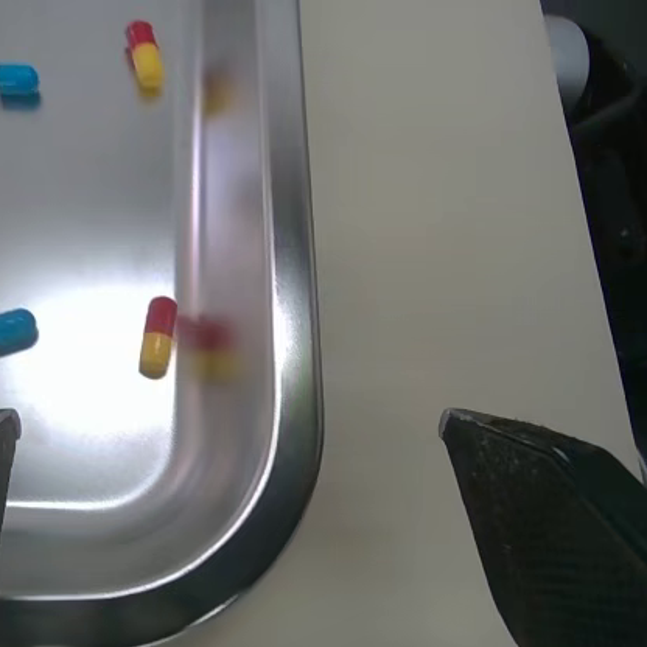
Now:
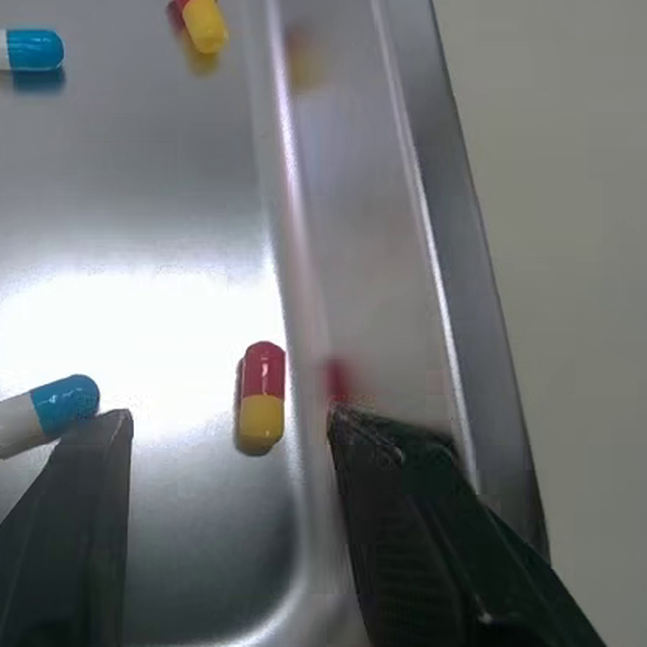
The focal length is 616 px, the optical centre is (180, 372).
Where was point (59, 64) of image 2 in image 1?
[35, 91]
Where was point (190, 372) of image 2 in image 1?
[108, 315]
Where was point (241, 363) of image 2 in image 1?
[148, 309]
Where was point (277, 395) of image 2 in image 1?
[169, 335]
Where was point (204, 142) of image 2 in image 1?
[139, 152]
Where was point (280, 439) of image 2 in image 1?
[170, 366]
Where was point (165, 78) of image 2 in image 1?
[115, 104]
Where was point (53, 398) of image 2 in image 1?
[1, 325]
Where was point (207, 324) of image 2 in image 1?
[125, 282]
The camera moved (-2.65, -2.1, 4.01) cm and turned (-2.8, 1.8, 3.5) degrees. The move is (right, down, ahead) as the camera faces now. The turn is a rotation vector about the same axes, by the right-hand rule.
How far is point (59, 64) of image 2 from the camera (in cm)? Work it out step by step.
In image 1: (35, 91)
Lens distortion: small
Corrected for the turn = (35, 91) rotated by (2.8, -1.8, -3.5) degrees = (-8, 62)
Disparity in x = -8 - 59 = -67 px
Pixels from centre = -8 - 180 = -188 px
Depth = (focal length × move right - pixels from centre × move ahead) / disparity = (616 × (-2.65) - (-188) × 4.01) / (-67) = (-1632.4 - (-753.88)) / (-67) = -878.52 / (-67) = 13.1 cm
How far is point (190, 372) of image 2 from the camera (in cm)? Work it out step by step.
In image 1: (108, 315)
Lens distortion: small
Corrected for the turn = (108, 315) rotated by (2.8, -1.8, -3.5) degrees = (84, 289)
Disparity in x = 84 - 190 = -106 px
Pixels from centre = 84 - 180 = -96 px
Depth = (focal length × move right - pixels from centre × move ahead) / disparity = (616 × (-2.65) - (-96) × 4.01) / (-106) = (-1632.4 - (-384.96)) / (-106) = -1247.44 / (-106) = 11.8 cm
